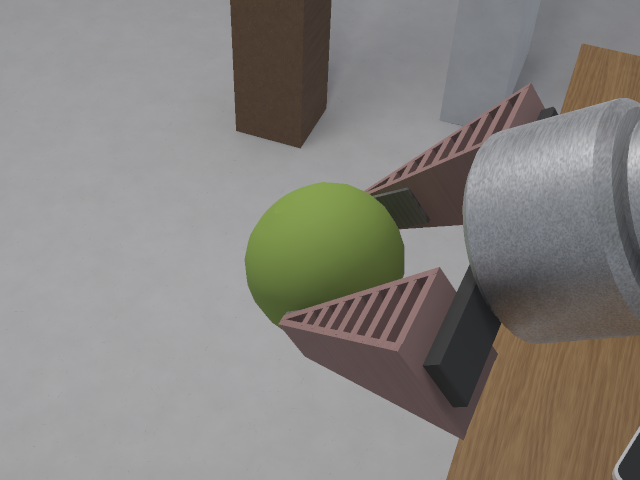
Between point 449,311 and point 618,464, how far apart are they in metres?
0.362

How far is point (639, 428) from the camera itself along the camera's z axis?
57.7 cm

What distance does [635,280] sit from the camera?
228 millimetres

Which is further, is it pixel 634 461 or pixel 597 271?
pixel 634 461

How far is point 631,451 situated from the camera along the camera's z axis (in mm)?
563

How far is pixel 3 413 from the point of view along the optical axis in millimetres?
1485

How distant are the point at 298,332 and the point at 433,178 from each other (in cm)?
8.1

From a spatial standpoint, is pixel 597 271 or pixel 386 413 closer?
pixel 597 271

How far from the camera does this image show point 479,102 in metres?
2.044

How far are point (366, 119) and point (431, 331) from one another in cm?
190.0

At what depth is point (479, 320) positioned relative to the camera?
0.256 meters

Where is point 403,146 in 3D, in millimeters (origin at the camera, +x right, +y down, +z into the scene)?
(201, -225, 2047)

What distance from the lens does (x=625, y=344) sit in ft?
2.089

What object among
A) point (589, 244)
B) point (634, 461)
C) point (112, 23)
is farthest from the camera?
point (112, 23)

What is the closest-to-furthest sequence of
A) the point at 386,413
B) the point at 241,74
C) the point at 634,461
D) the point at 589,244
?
the point at 589,244 < the point at 634,461 < the point at 386,413 < the point at 241,74

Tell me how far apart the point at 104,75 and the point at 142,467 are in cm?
116.2

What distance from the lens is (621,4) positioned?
2.564 m

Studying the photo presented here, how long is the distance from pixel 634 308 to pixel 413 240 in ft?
5.230

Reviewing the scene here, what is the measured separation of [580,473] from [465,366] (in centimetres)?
35.7

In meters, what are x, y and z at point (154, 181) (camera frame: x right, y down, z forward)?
(-0.375, -0.132, 1.928)

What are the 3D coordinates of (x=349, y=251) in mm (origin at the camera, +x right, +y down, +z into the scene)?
(11, 4, 304)

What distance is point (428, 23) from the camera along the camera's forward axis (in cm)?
245.0
